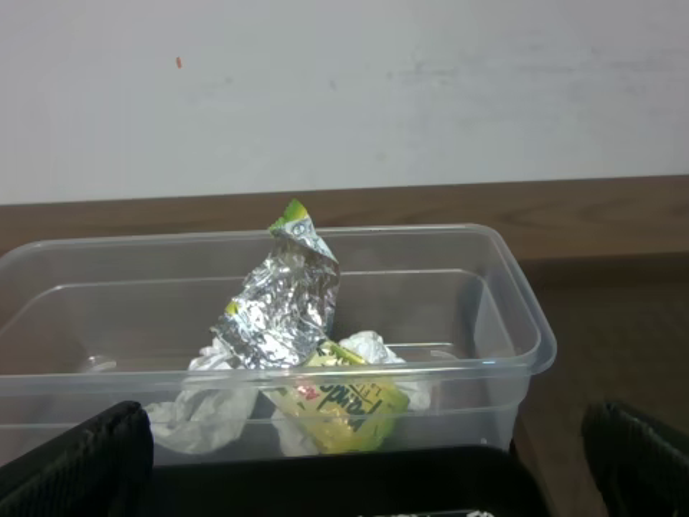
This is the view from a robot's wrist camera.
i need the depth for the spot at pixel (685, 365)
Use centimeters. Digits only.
31.3
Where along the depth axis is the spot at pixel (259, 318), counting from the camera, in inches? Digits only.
11.4
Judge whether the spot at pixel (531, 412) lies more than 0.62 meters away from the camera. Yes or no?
No.
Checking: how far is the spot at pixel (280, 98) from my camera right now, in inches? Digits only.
22.2
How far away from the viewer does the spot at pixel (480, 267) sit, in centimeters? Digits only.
30.1
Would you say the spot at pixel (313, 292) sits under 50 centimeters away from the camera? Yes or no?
Yes.
